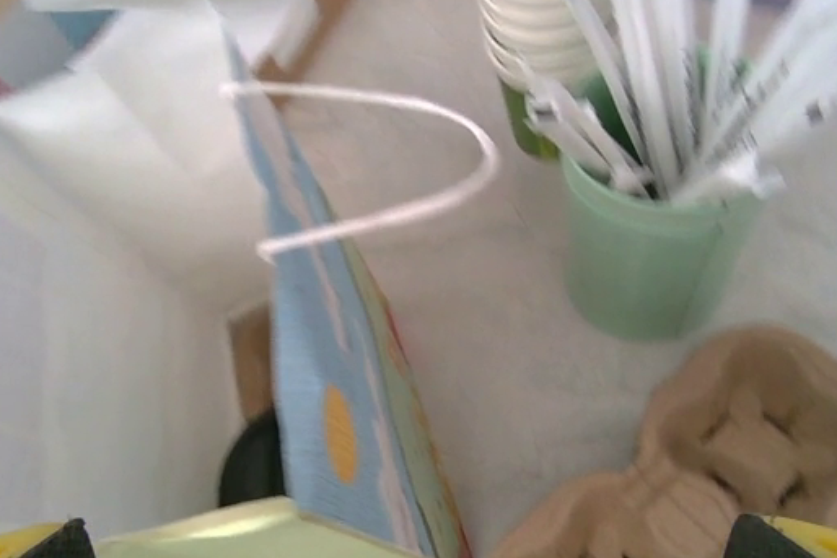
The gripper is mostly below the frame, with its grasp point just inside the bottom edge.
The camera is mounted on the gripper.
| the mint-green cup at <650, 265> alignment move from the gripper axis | 132 millimeters to the right; 55 millimeters down. |
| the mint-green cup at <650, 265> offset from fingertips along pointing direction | 249 millimeters. |
